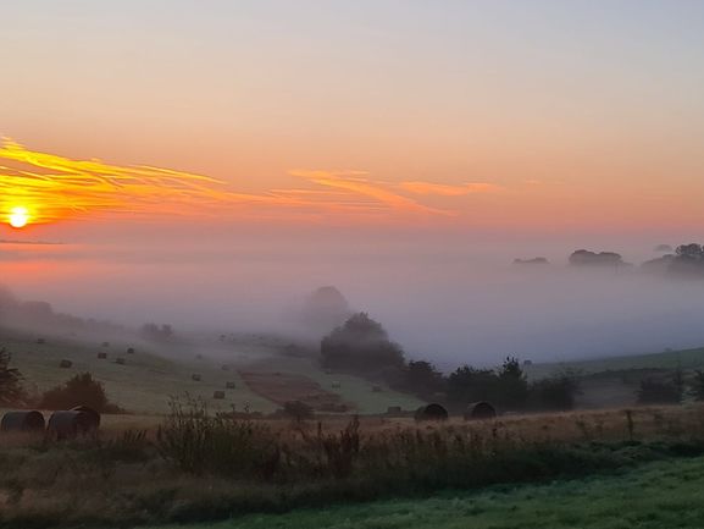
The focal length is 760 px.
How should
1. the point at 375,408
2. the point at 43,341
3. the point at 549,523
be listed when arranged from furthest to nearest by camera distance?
the point at 43,341
the point at 375,408
the point at 549,523

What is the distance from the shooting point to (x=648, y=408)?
32164mm

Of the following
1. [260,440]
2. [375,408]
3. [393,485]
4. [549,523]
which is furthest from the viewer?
[375,408]

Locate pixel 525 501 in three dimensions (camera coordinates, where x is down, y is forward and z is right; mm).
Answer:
(4241, 13381, 3104)

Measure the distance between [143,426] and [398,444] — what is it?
1081 centimetres

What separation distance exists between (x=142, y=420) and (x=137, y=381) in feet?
95.8

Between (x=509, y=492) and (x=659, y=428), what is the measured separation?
9.04 meters

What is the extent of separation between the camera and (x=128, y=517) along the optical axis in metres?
13.9

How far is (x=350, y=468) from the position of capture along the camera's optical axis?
16.4 m

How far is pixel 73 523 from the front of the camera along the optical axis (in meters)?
13.4

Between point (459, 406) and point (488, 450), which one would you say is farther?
point (459, 406)

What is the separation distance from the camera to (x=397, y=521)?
12.1 metres

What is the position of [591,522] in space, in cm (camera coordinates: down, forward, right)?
(372, 1074, 345)

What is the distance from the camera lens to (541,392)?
6240 centimetres

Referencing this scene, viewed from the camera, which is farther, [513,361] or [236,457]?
[513,361]

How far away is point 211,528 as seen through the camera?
13.0 m

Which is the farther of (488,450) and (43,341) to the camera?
(43,341)

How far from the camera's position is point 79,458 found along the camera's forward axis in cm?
1949

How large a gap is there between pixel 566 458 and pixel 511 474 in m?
1.65

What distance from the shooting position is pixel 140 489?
15416mm

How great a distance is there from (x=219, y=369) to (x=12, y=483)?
211 feet

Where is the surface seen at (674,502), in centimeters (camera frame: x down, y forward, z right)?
(366, 1138, 495)

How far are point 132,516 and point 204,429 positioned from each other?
432 centimetres
